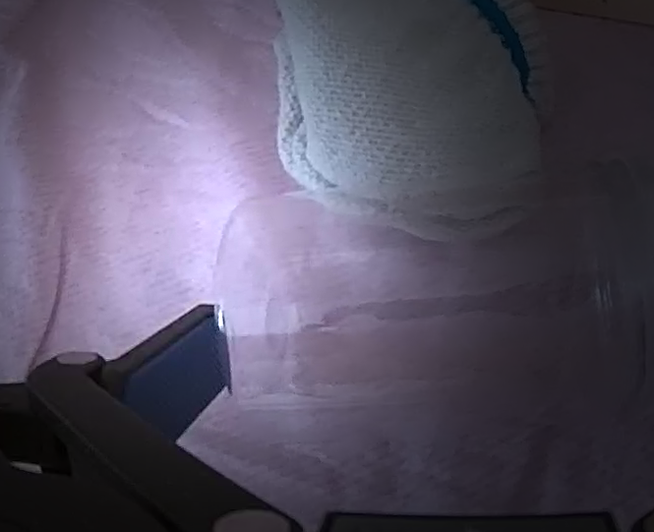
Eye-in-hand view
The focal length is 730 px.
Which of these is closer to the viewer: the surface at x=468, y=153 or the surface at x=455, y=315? surface at x=455, y=315
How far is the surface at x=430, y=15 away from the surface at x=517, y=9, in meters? 0.026
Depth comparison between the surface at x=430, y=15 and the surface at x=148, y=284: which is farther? surface at x=148, y=284
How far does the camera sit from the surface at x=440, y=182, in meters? 0.159
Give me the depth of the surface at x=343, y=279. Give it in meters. 0.124
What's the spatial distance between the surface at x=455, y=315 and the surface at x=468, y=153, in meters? 0.056
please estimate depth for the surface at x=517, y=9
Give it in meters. 0.173
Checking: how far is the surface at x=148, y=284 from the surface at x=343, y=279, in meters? 0.087
